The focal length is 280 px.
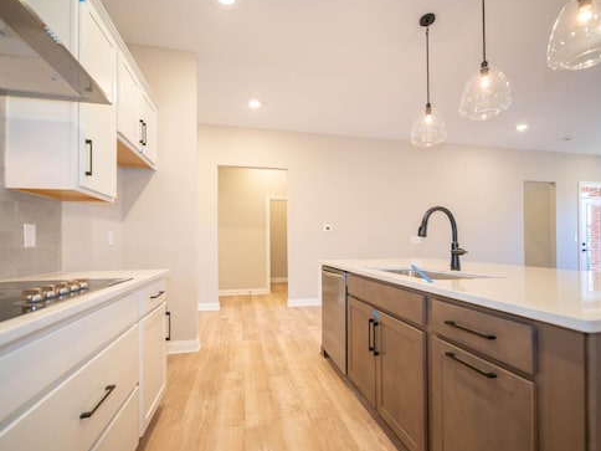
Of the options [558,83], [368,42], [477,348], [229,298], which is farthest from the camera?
[229,298]

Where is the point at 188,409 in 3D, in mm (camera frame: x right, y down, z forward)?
(-704, 1152, 1657)

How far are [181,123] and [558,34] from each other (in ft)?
8.61

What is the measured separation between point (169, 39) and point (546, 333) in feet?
10.3

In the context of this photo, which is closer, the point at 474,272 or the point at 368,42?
the point at 474,272

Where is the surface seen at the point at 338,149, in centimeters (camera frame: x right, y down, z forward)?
(64, -127, 479)

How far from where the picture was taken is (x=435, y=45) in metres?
2.60

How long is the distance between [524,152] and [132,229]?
23.0 feet

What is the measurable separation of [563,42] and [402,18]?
1241 mm

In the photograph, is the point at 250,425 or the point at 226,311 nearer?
the point at 250,425

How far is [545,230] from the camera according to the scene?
6.28m

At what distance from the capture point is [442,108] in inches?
155

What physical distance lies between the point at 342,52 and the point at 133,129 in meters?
1.97

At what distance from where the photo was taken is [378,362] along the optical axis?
1.49m

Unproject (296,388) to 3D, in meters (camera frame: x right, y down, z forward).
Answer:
(-0.03, 1.17, 1.91)

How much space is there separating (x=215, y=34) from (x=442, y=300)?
2.66 metres

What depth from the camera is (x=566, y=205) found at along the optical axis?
5.83 metres

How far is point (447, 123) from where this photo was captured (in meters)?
4.46

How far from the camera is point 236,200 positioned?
5.51 meters

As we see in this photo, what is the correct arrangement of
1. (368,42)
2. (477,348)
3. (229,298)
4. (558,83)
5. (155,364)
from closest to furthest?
(477,348), (155,364), (368,42), (558,83), (229,298)

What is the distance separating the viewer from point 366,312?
1644 millimetres

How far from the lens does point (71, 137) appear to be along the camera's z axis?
134 cm
